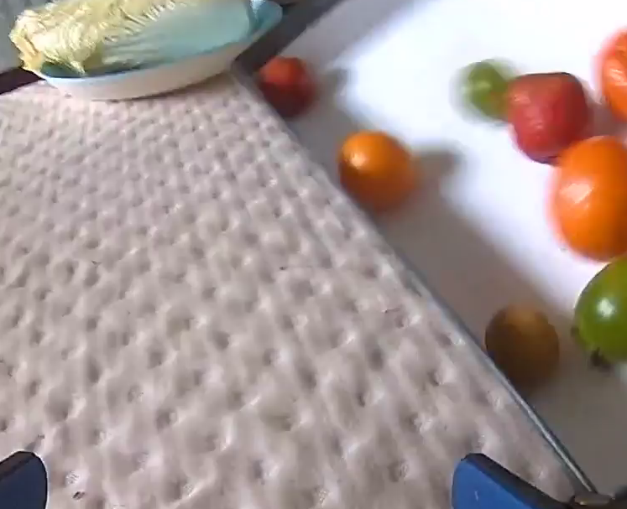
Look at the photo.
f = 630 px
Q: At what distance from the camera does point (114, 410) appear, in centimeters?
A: The camera is 20.6 centimeters from point (114, 410).
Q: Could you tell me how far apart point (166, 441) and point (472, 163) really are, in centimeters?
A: About 20.7 centimeters, straight-line.
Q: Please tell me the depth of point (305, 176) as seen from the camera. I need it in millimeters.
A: That's 338 millimeters.
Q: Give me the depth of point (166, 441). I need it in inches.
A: The camera is 7.5 inches from point (166, 441).
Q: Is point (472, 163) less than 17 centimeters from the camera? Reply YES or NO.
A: NO.
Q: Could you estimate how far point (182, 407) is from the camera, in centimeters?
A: The camera is 20.4 centimeters from point (182, 407).
